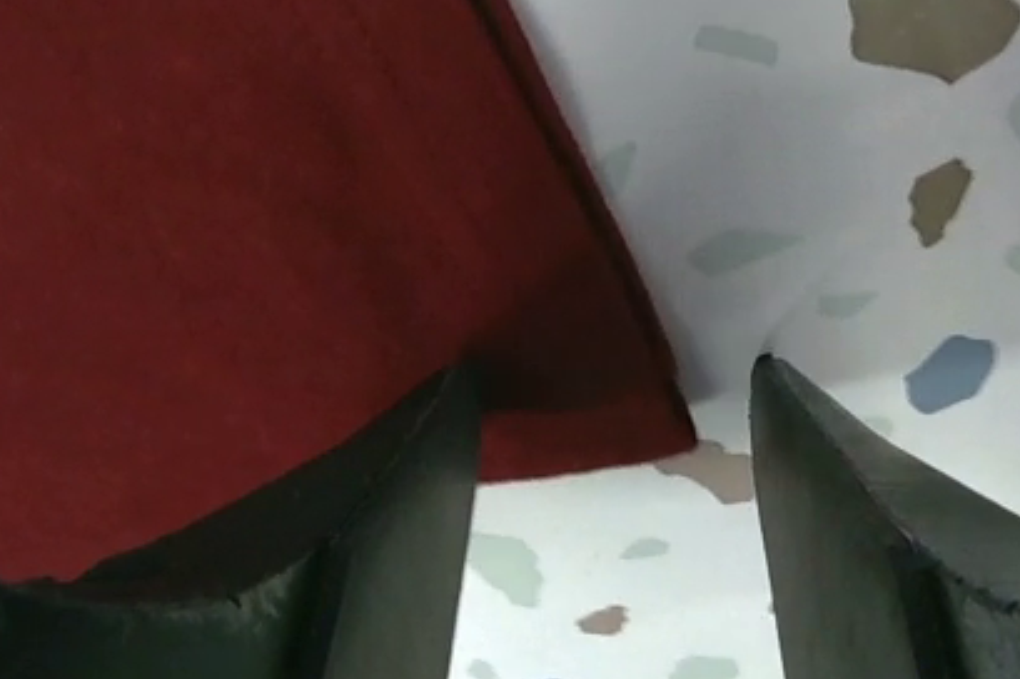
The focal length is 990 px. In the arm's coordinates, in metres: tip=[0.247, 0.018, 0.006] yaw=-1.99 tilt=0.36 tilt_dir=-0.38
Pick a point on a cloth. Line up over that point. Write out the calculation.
Cloth: pixel (188, 148)
Going straight down, the gripper lands at: (612, 378)
Error right in the picture ≈ -0.056 m
Error up in the picture ≈ 0.038 m
Picture right, in the arm's axes = (cos(yaw), sin(yaw)) = (cos(-1.99), sin(-1.99)) = (-0.407, -0.913)
Picture up, in the arm's axes = (-sin(yaw), cos(yaw)) = (0.913, -0.407)
Move = error right × picture right + error up × picture up = -0.056 × (-0.407, -0.913) + 0.038 × (0.913, -0.407) = (0.057, 0.036) m
Goal = tip + move = (0.247, 0.018) + (0.057, 0.036) = (0.304, 0.054) m
Length of the move = √(0.057² + 0.036²) = 0.067 m
Lined up to begin with (within 0.02 m)? 0.067 ≥ 0.02, so no
